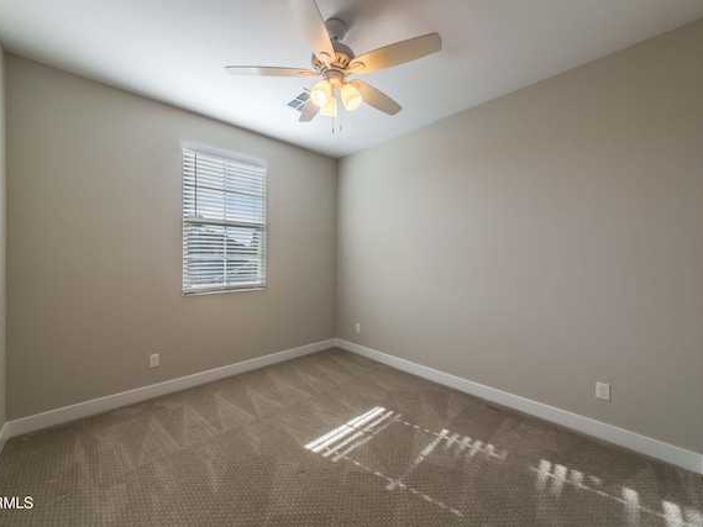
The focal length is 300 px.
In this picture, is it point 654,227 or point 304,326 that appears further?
point 304,326

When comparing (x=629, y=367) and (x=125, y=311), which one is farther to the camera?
(x=125, y=311)

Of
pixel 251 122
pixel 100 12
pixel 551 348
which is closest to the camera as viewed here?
pixel 100 12

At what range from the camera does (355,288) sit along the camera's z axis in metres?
3.89

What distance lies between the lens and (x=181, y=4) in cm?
160

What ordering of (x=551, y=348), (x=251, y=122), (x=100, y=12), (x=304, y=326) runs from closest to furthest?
(x=100, y=12)
(x=551, y=348)
(x=251, y=122)
(x=304, y=326)

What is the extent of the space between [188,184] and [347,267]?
207 cm

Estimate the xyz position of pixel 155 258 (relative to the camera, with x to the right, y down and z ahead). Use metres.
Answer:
(-1.75, -0.04, 2.59)

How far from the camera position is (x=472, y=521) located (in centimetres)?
148

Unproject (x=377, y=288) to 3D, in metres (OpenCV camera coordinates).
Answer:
(0.30, 0.30, 3.63)

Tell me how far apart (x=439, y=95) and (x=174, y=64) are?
2043mm

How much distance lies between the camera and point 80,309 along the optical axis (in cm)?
222

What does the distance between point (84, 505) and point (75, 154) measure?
2286 mm

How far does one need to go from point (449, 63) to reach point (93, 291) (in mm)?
3164

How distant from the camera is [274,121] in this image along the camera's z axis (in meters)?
2.97

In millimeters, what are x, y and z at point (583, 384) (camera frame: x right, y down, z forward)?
(1655, 867, 2229)

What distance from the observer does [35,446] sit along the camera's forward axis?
73.9 inches

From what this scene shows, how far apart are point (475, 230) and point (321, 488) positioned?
2293mm

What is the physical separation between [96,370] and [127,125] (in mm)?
2013

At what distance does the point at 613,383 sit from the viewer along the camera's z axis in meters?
2.11

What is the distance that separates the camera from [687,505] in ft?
5.29

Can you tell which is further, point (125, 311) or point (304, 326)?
point (304, 326)

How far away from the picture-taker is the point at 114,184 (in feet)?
7.73
